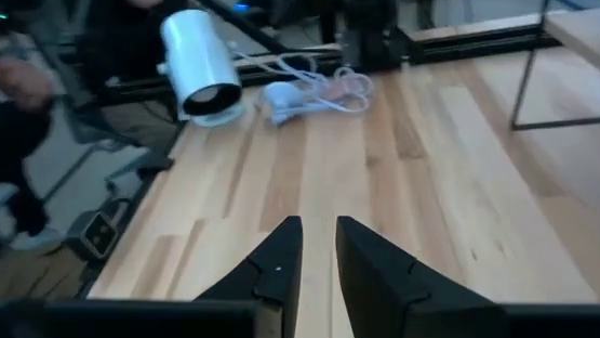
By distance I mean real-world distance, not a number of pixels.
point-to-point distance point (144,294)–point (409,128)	42 cm
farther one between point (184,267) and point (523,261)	point (184,267)
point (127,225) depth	46 cm
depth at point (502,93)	57 cm
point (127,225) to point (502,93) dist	60 cm
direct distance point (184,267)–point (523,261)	35 cm
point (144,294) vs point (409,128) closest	point (144,294)
